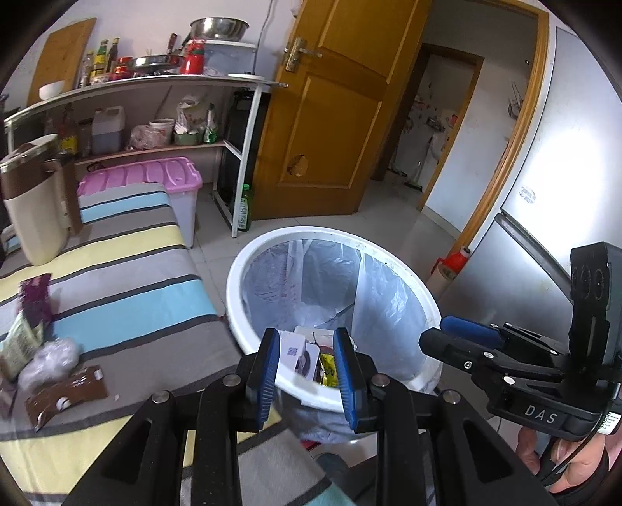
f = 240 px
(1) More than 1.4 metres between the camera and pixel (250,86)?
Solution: nope
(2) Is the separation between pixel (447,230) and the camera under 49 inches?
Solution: nope
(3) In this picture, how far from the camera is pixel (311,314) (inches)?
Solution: about 16.0 inches
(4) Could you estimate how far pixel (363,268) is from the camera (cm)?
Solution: about 34.4 centimetres
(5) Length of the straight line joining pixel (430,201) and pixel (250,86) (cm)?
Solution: about 216.6 centimetres
